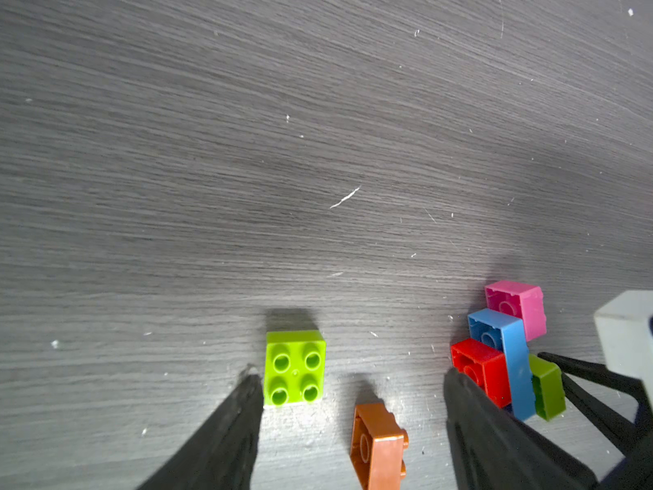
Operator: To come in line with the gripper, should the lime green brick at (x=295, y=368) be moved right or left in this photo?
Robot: Right
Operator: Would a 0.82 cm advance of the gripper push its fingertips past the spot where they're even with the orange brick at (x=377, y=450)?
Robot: No
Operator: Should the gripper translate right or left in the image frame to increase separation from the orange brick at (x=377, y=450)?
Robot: Left
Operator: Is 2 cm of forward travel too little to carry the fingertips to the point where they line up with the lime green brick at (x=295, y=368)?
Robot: Yes
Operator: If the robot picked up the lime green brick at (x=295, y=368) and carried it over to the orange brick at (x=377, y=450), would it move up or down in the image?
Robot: Down
